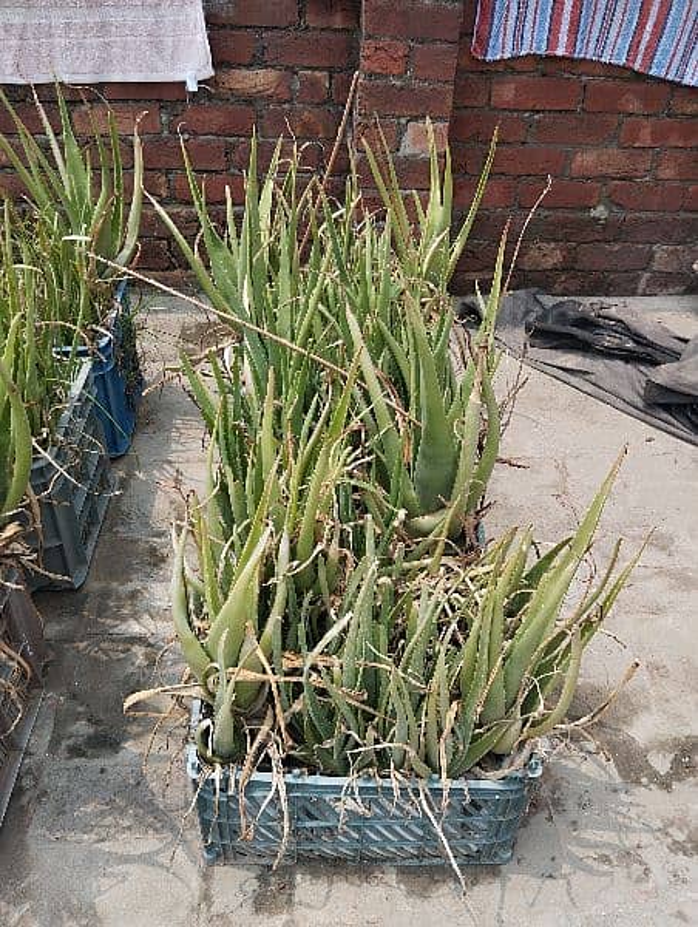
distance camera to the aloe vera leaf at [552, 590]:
1.3 m
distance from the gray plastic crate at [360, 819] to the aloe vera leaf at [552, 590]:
0.3 m
